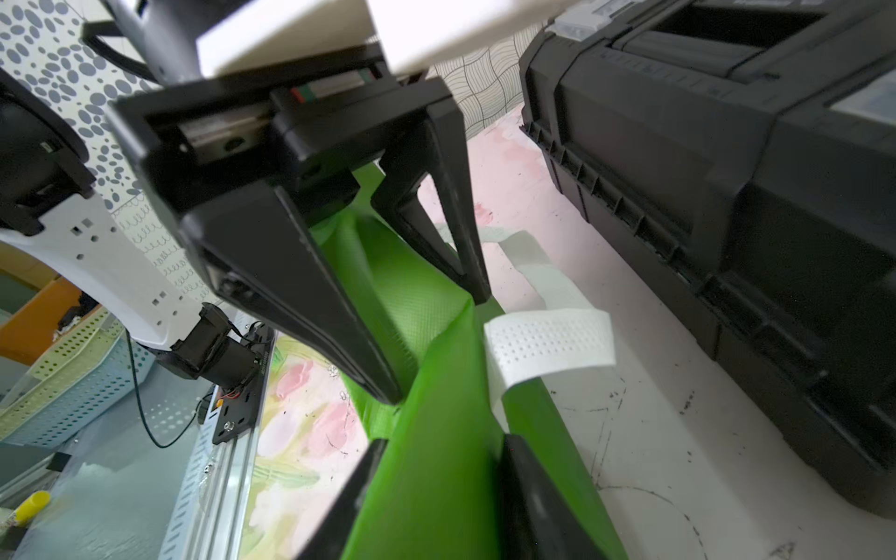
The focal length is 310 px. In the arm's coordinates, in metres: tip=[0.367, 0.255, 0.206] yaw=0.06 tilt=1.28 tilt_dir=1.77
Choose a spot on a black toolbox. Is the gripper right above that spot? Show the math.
Black toolbox: pixel (717, 156)
Where the gripper would land: (559, 541)
Gap right in the picture ≈ 0.130 m
Gap up in the picture ≈ 0.111 m
Picture right, in the arm's axes = (cos(yaw), sin(yaw)) = (cos(0.06), sin(0.06)) = (0.998, 0.060)
Picture up, in the arm's axes = (-sin(yaw), cos(yaw)) = (-0.060, 0.998)
Move = gap right × picture right + gap up × picture up = 0.130 × (0.998, 0.060) + 0.111 × (-0.060, 0.998) = (0.123, 0.119) m
New position = tip + move = (0.367, 0.255) + (0.123, 0.119) = (0.490, 0.374) m
Length of the move = √(0.123² + 0.119²) = 0.171 m
Lined up (within 0.02 m)? 0.171 ≥ 0.02, so no
